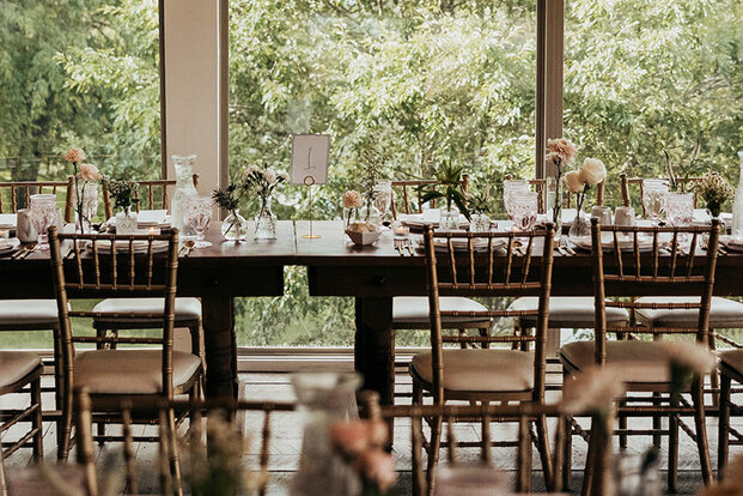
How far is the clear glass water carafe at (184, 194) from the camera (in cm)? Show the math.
Edge pixels: (181, 154), (181, 235)
Physical size ≈ 31.0 cm
Size in the image = 235 - 154 = 81 px
Focal length ≈ 1050 px
Distance from the camera = focal length * physical size / size in the image = 1050 * 31.0 / 81 = 401.9 cm
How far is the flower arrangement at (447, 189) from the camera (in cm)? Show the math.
Edge pixels: (444, 161), (467, 218)
Physical size ≈ 22.4 cm
Size in the image = sqrt((467 - 444)^2 + (218 - 161)^2) = 61 px
Distance from the camera = focal length * physical size / size in the image = 1050 * 22.4 / 61 = 385.6 cm
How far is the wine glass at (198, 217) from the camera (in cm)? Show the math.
Edge pixels: (200, 195), (195, 240)
Physical size ≈ 16.1 cm
Size in the image = sqrt((200 - 195)^2 + (240 - 195)^2) = 45 px
Distance from the camera = focal length * physical size / size in the image = 1050 * 16.1 / 45 = 375.7 cm
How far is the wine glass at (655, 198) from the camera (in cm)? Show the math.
Edge pixels: (655, 178), (655, 219)
Physical size ≈ 15.5 cm
Size in the image = 219 - 178 = 41 px
Distance from the camera = focal length * physical size / size in the image = 1050 * 15.5 / 41 = 397.0 cm
